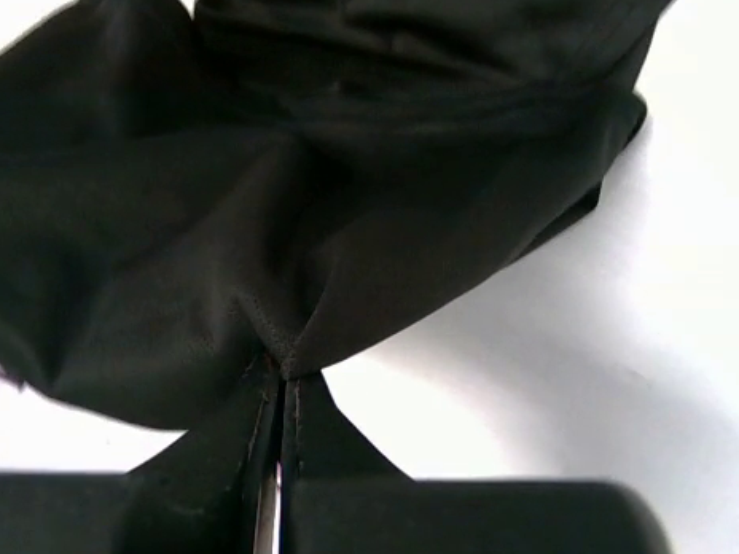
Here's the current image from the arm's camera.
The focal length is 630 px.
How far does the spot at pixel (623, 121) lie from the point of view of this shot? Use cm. 23.1 cm
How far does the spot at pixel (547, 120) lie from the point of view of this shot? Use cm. 23.8 cm
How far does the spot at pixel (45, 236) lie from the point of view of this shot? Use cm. 18.2 cm
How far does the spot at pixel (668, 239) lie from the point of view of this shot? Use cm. 24.4 cm
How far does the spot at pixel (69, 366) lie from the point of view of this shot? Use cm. 17.3 cm
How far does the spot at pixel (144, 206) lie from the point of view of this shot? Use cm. 18.9 cm
